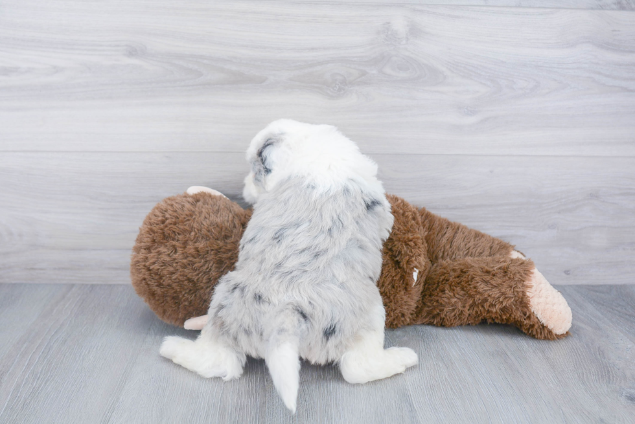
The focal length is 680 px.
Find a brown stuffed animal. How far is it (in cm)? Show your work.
Position in the image: (405, 281)
Opposite edges: (133, 248), (564, 300)
Size in the image = √((564 − 133)² + (300 − 248)²) = 434 px
True size ≈ 49.3 cm
Distance = focal length × true size / size in the image = 680 × 49.3 / 434 = 77.2 cm
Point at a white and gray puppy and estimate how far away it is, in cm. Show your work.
Position in the image: (303, 267)
Opposite edges: (282, 399), (332, 127)
Size in the image = √((332 − 282)² + (399 − 127)²) = 277 px
True size ≈ 27.6 cm
Distance = focal length × true size / size in the image = 680 × 27.6 / 277 = 67.8 cm
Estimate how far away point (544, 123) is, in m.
0.859
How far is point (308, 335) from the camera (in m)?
0.649
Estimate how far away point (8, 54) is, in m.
0.807
